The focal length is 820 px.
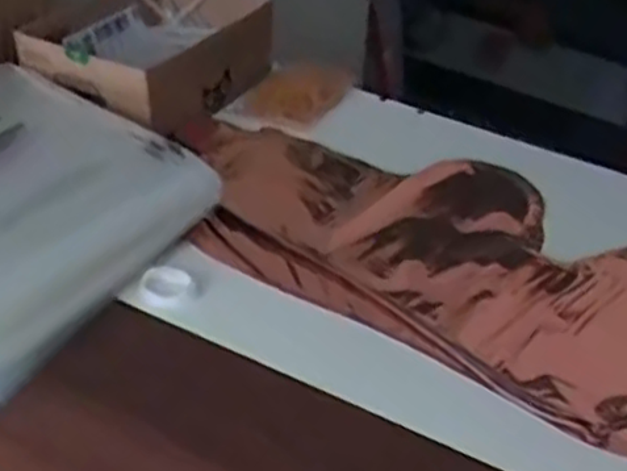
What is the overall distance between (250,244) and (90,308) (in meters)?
0.117

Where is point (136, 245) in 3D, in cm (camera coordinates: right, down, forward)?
(-11.2, 0.7, 53.1)

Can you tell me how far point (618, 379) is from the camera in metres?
0.496

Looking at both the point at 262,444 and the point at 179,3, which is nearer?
the point at 262,444

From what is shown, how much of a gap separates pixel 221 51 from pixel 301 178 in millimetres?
144

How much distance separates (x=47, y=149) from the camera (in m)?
0.579

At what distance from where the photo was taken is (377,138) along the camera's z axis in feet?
2.587

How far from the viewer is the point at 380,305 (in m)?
0.528

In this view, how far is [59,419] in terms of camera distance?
1.459ft

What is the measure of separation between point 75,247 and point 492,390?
0.878ft

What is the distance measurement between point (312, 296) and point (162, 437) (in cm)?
13.8

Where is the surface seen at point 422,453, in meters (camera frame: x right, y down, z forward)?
(0.059, 0.117, 0.435)

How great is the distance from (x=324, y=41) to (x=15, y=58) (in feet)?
2.338

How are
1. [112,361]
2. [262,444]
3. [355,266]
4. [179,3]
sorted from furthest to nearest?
[179,3] > [355,266] > [112,361] > [262,444]

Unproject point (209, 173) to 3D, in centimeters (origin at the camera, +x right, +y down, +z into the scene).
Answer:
(-7.1, -4.3, 57.4)

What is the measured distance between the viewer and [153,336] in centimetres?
49.9

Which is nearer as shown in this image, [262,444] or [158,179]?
[262,444]

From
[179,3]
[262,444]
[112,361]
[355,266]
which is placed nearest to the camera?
[262,444]

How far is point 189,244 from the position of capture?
565 mm

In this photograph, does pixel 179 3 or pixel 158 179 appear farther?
pixel 179 3

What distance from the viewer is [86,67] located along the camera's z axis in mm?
629

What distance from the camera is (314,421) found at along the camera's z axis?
0.451 m

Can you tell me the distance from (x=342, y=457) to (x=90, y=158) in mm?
277
